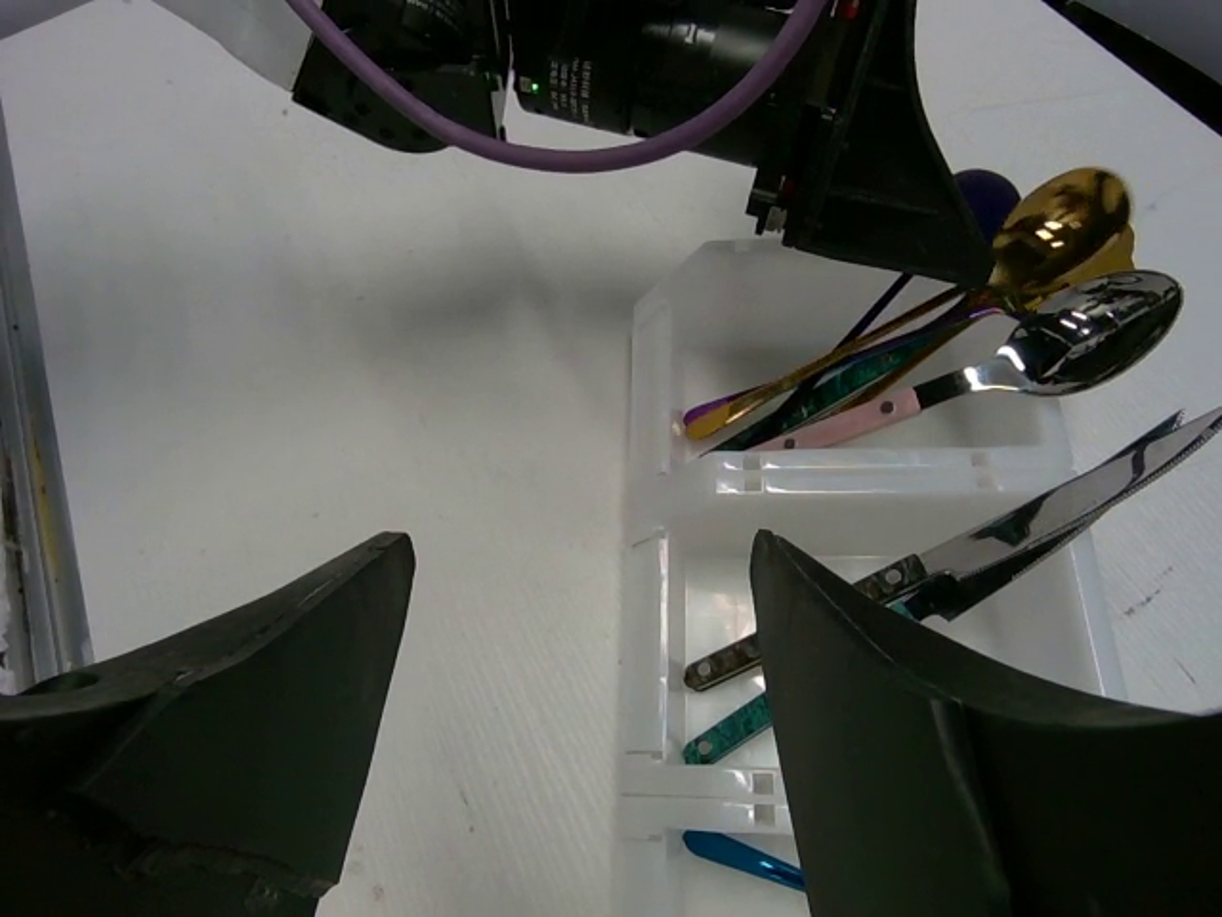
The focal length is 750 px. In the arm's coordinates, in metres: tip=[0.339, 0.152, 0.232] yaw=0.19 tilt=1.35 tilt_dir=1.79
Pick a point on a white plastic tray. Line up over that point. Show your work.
White plastic tray: at (749, 310)
Going straight down, the gripper lands at: (644, 703)
Offset right in the image ≈ 0.056 m
Offset up in the image ≈ 0.193 m
Image right, in the arm's axes = (cos(yaw), sin(yaw)) = (cos(0.19), sin(0.19)) = (0.982, 0.189)
Image up, in the arm's axes = (-sin(yaw), cos(yaw)) = (-0.189, 0.982)
Move = offset right · image right + offset up · image up = 0.056 · (0.982, 0.189) + 0.193 · (-0.189, 0.982) = (0.019, 0.200) m
Goal = tip + move = (0.339, 0.152) + (0.019, 0.200) = (0.358, 0.352) m
Length of the move = √(0.019² + 0.200²) = 0.201 m
Lined up already (within 0.02 m)? 0.201 ≥ 0.02, so no
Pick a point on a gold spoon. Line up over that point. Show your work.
Gold spoon: at (1066, 234)
Going straight down, the gripper lands at: (644, 703)
Offset right in the image ≈ 0.182 m
Offset up in the image ≈ 0.175 m
Image right, in the arm's axes = (cos(yaw), sin(yaw)) = (cos(0.19), sin(0.19)) = (0.982, 0.189)
Image up, in the arm's axes = (-sin(yaw), cos(yaw)) = (-0.189, 0.982)
Move = offset right · image right + offset up · image up = 0.182 · (0.982, 0.189) + 0.175 · (-0.189, 0.982) = (0.146, 0.206) m
Goal = tip + move = (0.339, 0.152) + (0.146, 0.206) = (0.485, 0.358) m
Length of the move = √(0.146² + 0.206²) = 0.252 m
Lined up already (within 0.02 m)? 0.252 ≥ 0.02, so no
